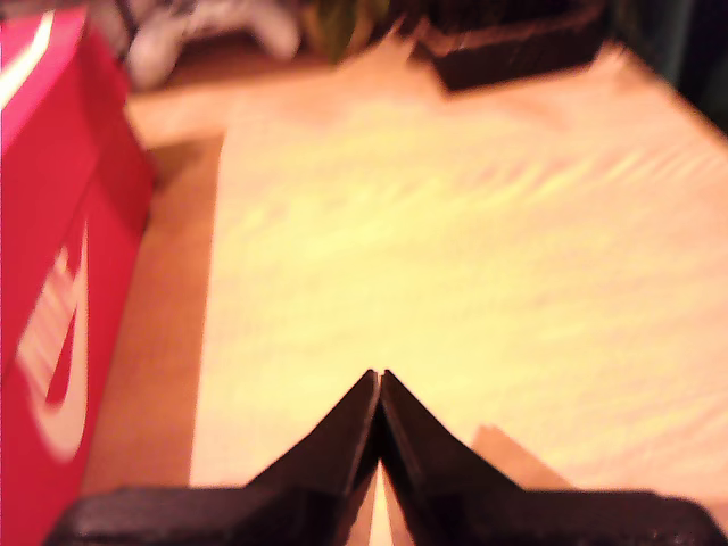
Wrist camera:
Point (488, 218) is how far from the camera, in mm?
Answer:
I'd say 293 mm.
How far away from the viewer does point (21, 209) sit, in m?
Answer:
The camera is 0.207 m from point (21, 209).
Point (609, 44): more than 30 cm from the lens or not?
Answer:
Yes.
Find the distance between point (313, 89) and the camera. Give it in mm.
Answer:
436 mm.
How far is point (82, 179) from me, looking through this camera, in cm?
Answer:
Approximately 26.1 cm.
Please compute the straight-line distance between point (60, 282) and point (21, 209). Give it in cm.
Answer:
I'd say 3.7 cm.
